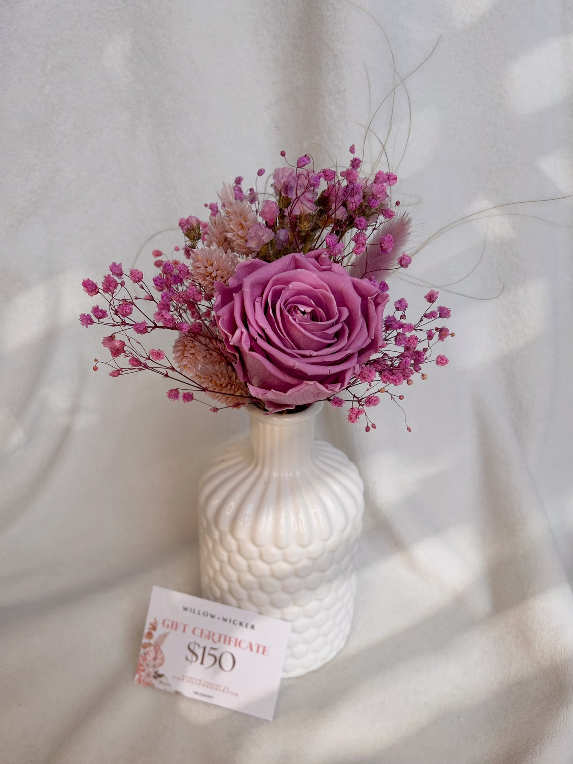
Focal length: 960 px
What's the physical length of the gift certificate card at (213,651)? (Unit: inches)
It's about 3.4 inches long.

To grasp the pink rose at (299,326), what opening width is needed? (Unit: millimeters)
About 81 millimeters across.

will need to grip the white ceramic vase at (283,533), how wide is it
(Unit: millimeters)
Maybe 98 millimeters.

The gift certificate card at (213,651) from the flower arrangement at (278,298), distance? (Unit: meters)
It comes to 0.238 meters.

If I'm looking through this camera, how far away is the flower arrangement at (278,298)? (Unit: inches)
Approximately 18.7 inches.

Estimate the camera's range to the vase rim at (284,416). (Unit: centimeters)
Roughly 54.2 centimeters from the viewpoint.

